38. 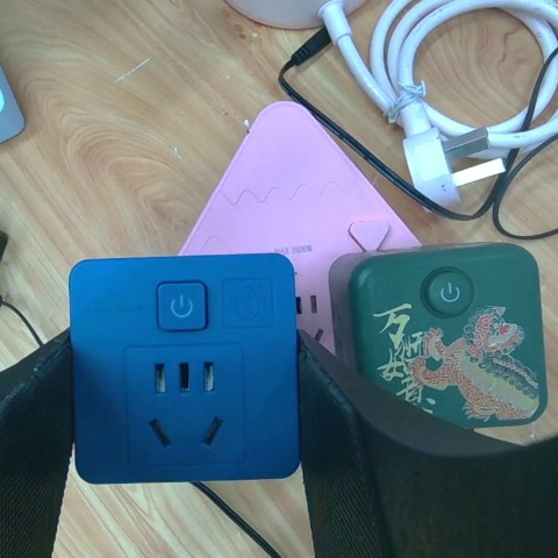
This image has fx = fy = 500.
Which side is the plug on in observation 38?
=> left
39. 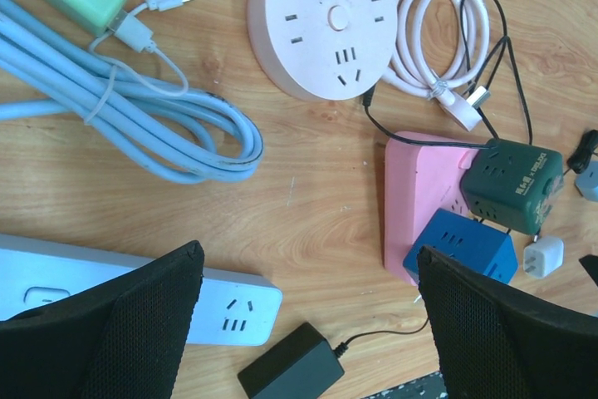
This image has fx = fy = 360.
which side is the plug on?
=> right
